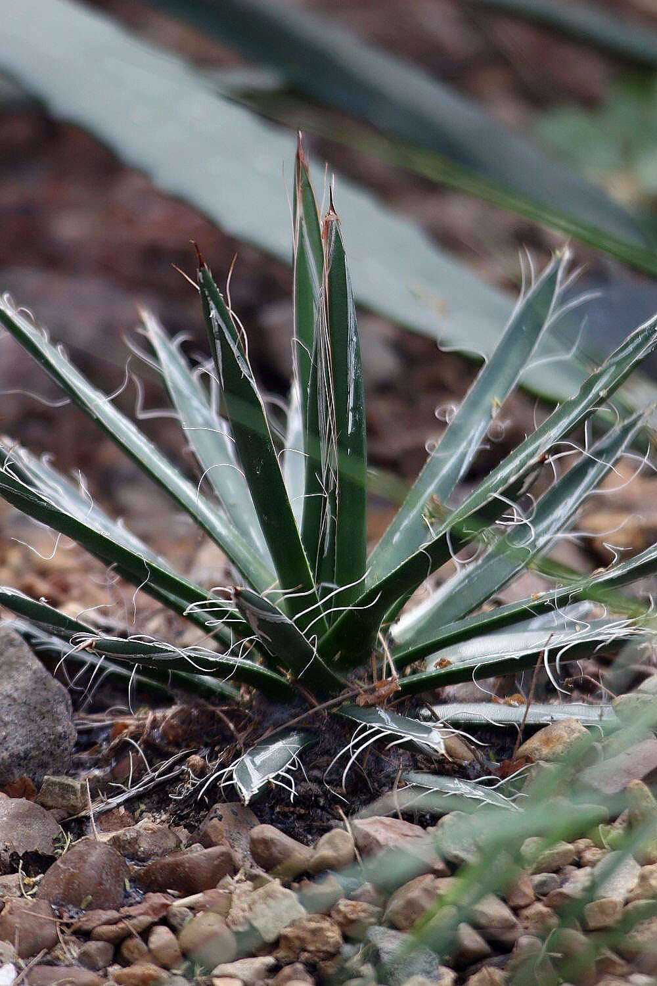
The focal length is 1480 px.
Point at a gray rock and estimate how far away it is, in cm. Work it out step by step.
Position in the image: (228, 829)
Edges: (211, 808), (252, 865)
Size in pixels = √((252 − 211)² + (865 − 808)²) = 70 px
True size ≈ 1.9 cm
Depth = focal length × true size ÷ size in pixels = 1480 × 1.9 ÷ 70 = 40.2 cm
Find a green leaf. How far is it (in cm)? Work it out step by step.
Position in the image: (337, 430)
Edges: (331, 202), (339, 605)
Size in pixels = √((339 − 331)² + (605 − 202)²) = 403 px
True size ≈ 10.8 cm
Depth = focal length × true size ÷ size in pixels = 1480 × 10.8 ÷ 403 = 39.7 cm
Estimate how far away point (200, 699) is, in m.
0.433
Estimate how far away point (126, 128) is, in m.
0.490
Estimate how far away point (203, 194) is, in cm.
50.5
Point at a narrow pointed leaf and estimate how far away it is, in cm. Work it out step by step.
Position in the image: (257, 449)
Edges: (204, 265), (301, 611)
Size in pixels = √((301 − 204)² + (611 − 265)²) = 359 px
True size ≈ 9.3 cm
Depth = focal length × true size ÷ size in pixels = 1480 × 9.3 ÷ 359 = 38.3 cm
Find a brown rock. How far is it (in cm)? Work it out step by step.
Position in the image: (188, 871)
Edges: (137, 881), (234, 862)
Size in pixels = √((234 − 137)² + (881 − 862)²) = 99 px
True size ≈ 2.5 cm
Depth = focal length × true size ÷ size in pixels = 1480 × 2.5 ÷ 99 = 37.4 cm
